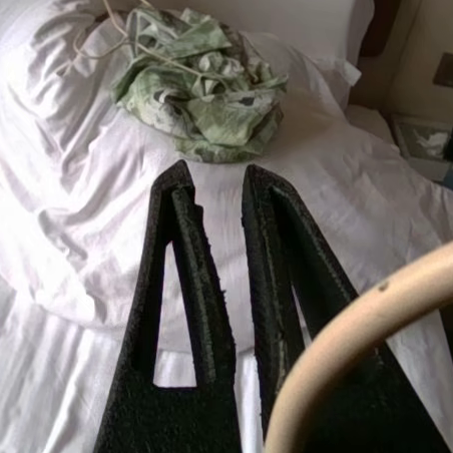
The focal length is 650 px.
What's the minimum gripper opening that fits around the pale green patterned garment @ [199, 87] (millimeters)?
288 millimeters
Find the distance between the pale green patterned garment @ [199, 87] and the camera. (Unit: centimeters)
95 centimeters
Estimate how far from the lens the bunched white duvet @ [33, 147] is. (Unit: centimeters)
99 centimeters
